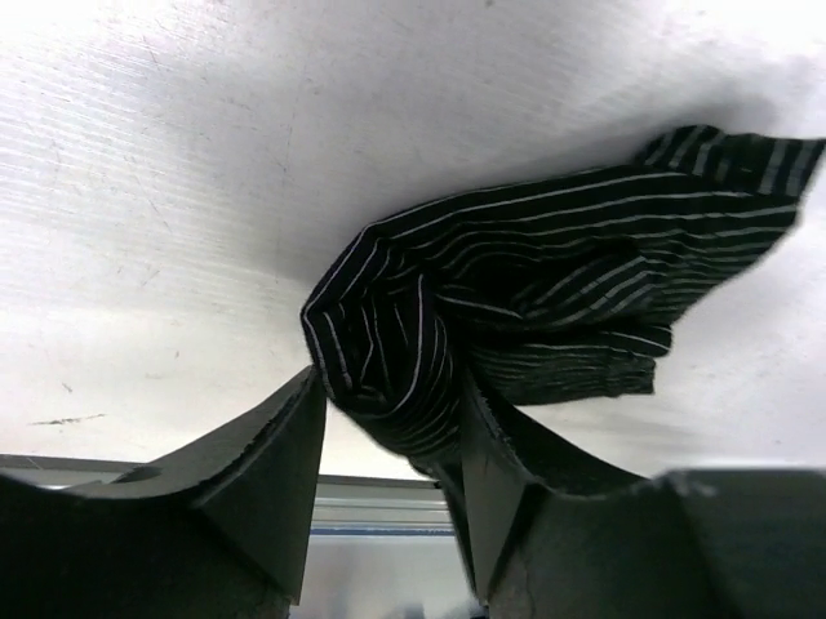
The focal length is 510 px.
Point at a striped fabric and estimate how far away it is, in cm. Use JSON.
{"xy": [546, 286], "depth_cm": 14.6}
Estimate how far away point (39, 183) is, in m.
0.12
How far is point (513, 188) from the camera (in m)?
0.14
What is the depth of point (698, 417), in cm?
28.0
